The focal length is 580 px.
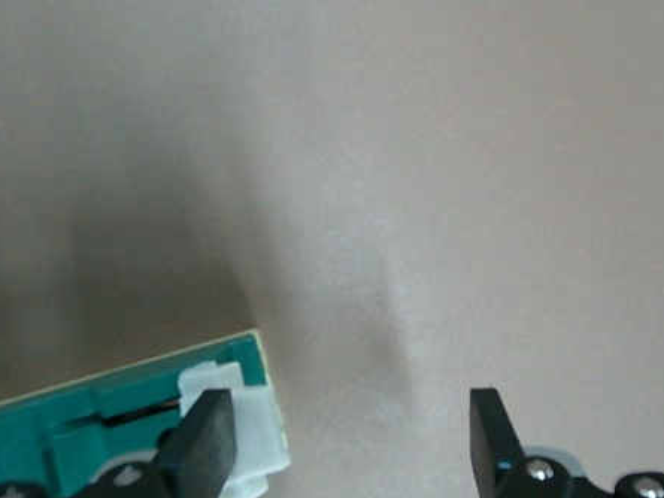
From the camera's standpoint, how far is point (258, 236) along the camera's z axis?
0.229 m

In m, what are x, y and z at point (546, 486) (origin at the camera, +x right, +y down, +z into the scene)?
(0.040, 0.045, 0.107)

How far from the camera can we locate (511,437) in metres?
0.129

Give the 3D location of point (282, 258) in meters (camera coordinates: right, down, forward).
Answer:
(-0.019, 0.003, 0.230)

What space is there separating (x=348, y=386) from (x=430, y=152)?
3.97 inches

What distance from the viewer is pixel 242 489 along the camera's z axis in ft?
0.490

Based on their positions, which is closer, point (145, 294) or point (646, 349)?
point (145, 294)

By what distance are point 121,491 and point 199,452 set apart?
2.1 centimetres

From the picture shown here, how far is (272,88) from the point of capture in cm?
23.0

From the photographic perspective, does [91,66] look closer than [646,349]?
Yes

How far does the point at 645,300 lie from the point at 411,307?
4.28 inches

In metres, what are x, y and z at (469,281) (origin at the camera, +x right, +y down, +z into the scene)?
(0.057, 0.013, 0.238)

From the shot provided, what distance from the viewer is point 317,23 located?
233mm

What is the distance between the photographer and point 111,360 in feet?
0.727

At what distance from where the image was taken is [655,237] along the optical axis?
0.815 ft

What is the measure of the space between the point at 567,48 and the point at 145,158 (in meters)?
0.186

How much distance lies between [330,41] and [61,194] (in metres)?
0.118

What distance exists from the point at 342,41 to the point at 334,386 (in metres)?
0.140

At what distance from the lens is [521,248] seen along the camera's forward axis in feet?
0.791

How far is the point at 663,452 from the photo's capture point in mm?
246
